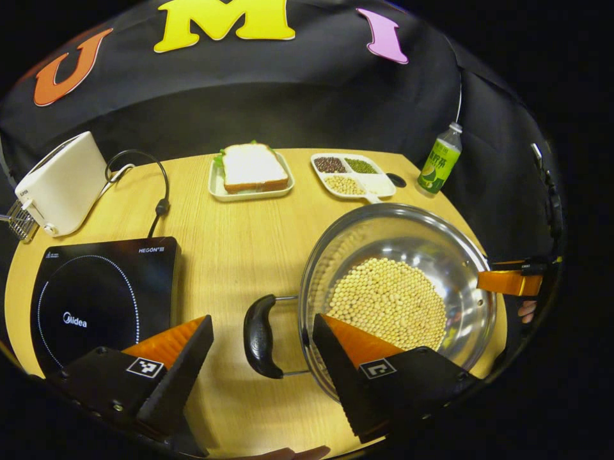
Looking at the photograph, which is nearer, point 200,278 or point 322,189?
point 200,278

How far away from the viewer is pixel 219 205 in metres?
0.29

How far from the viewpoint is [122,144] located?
1.028 ft

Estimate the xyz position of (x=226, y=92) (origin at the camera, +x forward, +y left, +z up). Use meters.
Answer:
(0.343, 0.166, 0.367)

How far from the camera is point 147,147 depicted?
0.36 meters

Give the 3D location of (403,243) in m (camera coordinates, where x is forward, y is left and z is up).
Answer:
(0.253, -0.130, -0.020)

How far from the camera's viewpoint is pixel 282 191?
1.050 ft

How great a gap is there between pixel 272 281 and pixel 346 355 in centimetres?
15.1

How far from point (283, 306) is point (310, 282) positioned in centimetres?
7.3

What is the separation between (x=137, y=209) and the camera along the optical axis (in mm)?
257

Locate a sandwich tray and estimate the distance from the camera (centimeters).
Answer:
[251,168], 31.1 centimeters

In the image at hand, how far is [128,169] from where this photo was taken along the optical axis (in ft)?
1.09

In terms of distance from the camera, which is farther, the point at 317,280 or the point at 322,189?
the point at 322,189

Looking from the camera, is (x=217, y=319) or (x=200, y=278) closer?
(x=217, y=319)

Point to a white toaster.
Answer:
[60, 182]

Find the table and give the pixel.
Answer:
[233,255]

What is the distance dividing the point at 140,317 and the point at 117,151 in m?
0.51

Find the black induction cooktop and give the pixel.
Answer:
(104, 293)

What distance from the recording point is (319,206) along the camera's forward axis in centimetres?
32.6

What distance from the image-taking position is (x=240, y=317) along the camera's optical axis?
189mm

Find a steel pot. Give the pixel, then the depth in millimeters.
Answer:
(405, 226), 241 millimeters

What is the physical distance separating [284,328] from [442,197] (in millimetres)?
463
